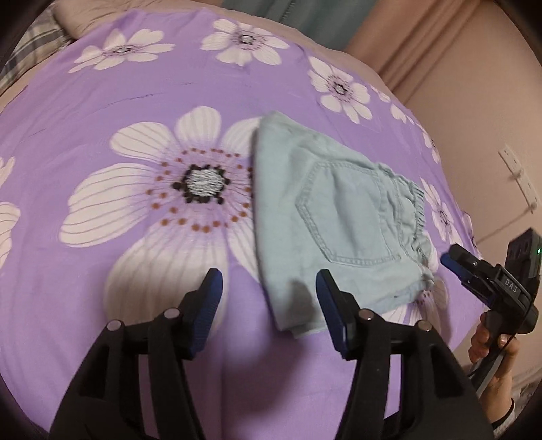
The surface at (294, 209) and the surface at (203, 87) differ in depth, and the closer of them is the surface at (294, 209).
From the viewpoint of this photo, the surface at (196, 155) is 7.2 inches away.
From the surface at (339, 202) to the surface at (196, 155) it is 5.6 inches.
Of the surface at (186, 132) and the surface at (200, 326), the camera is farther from the surface at (186, 132).
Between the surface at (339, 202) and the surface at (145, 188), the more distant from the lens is the surface at (339, 202).
